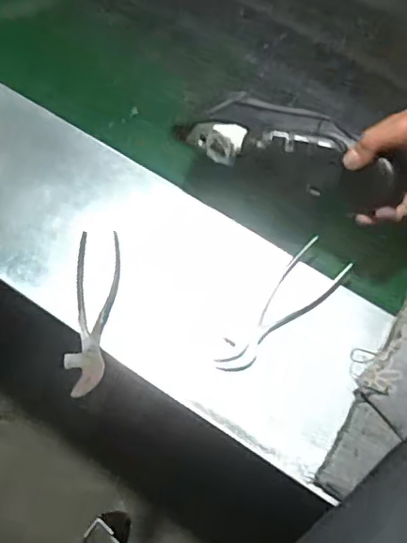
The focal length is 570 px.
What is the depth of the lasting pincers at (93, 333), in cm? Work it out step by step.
Edges: (113, 231), (91, 392)
Physical span ≈ 19.0 cm
Apparent span = √((113 - 91)² + (392 - 231)²) = 162 px
Depth = focal length × physical span / apparent span = 570 × 19.0 / 162 = 66.9 cm
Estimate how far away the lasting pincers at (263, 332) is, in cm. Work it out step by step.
Edges: (215, 368), (353, 263)
Physical span ≈ 20.0 cm
Apparent span = √((353 - 215)² + (368 - 263)²) = 173 px
Depth = focal length × physical span / apparent span = 570 × 20.0 / 173 = 65.9 cm
